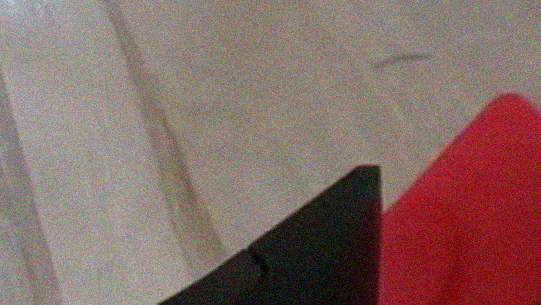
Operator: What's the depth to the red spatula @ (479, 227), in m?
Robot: around 0.100 metres
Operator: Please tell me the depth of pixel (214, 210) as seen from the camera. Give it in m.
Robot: around 0.140 metres
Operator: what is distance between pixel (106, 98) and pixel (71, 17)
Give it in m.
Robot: around 0.029 metres
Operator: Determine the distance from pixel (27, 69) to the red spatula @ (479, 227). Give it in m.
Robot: around 0.133 metres
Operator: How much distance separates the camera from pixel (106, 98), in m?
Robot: around 0.167 metres
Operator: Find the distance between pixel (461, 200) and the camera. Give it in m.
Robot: around 0.103 metres
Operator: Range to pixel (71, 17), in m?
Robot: around 0.182 metres
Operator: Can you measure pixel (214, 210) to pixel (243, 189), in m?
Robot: around 0.008 metres
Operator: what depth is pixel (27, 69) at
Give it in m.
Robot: around 0.189 metres
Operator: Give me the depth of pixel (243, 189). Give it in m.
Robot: around 0.136 metres
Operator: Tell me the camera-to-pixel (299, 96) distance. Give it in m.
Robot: around 0.132 metres
